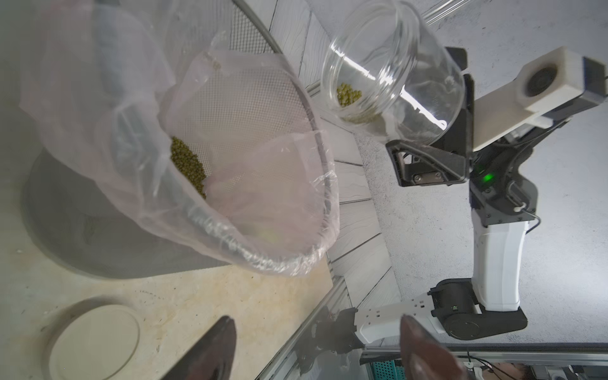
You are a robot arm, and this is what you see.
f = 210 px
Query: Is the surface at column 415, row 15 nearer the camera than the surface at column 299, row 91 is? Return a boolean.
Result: True
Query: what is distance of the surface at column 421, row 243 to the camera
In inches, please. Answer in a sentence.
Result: I'd estimate 32 inches.
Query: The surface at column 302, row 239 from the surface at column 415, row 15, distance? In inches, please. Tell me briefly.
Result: ~7 inches
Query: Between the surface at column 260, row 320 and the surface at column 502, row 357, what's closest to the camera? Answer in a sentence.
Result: I'd say the surface at column 260, row 320.
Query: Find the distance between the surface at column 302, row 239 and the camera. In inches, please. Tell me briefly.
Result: Approximately 8 inches.
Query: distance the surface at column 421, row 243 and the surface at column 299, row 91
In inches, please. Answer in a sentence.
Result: My estimate is 29 inches.
